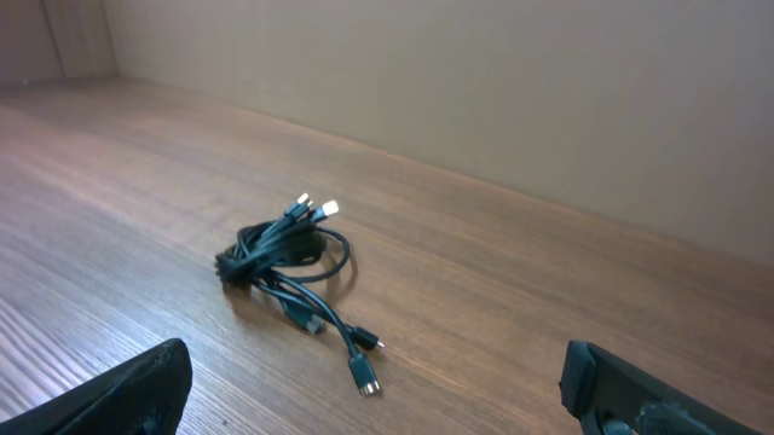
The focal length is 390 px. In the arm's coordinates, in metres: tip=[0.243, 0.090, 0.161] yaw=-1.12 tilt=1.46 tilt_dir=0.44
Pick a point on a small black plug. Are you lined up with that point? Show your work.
Small black plug: pixel (360, 369)
Where the gripper would land if it went straight down: below the picture
Gap right in the picture ≈ 0.004 m
Gap up in the picture ≈ 0.125 m
Picture right, in the arm's axes = (cos(yaw), sin(yaw)) = (cos(-1.12), sin(-1.12)) = (0.436, -0.900)
Picture up, in the arm's axes = (-sin(yaw), cos(yaw)) = (0.900, 0.436)
Move = gap right * picture right + gap up * picture up = 0.004 * (0.436, -0.900) + 0.125 * (0.900, 0.436) = (0.114, 0.051) m
Target = tip + move = (0.243, 0.090) + (0.114, 0.051) = (0.357, 0.141) m
Length of the move = sqrt(0.114^2 + 0.051^2) = 0.125 m
Lined up (within 0.02 m)? 0.125 >= 0.02, so no
